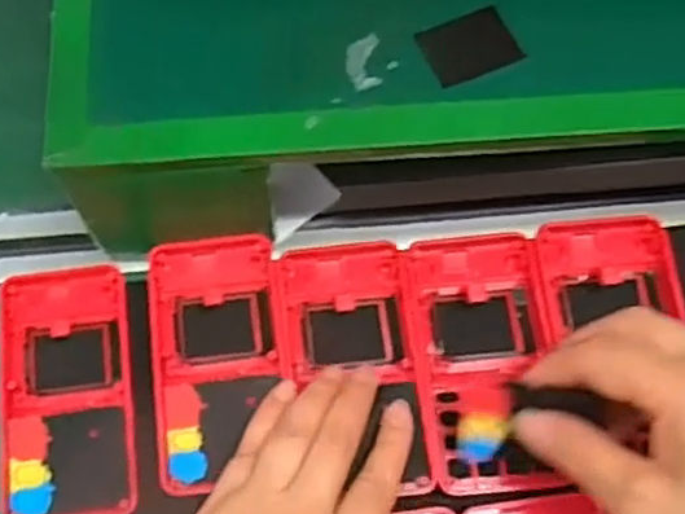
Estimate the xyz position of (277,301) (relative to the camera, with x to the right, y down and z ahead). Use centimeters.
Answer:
(-3.2, 2.1, 41.5)

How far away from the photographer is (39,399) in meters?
0.406

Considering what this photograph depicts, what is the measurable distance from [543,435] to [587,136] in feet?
0.420

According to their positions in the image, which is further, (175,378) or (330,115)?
(175,378)

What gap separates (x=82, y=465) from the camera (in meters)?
0.388

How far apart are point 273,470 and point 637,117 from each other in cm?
21.3

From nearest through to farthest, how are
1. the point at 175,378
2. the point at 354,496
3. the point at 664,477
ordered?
the point at 664,477
the point at 354,496
the point at 175,378

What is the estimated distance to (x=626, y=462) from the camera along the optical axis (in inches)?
12.61

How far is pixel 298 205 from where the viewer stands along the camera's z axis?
0.460m

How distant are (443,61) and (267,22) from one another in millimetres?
81

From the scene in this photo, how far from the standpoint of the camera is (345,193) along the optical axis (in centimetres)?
46.2

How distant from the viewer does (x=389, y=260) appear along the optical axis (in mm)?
426

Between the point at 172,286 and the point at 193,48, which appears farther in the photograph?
the point at 172,286

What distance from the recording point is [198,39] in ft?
1.251

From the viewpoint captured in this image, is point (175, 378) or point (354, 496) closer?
point (354, 496)

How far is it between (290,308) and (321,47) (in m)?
0.123

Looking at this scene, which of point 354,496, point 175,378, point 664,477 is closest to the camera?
point 664,477

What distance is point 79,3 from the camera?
0.385 metres

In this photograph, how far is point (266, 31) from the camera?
38.4cm

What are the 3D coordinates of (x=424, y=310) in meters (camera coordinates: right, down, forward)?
(0.039, 0.026, 0.426)

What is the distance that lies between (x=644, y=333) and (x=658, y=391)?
0.030 m

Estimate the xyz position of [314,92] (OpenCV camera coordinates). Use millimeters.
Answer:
(-13, -69, 367)
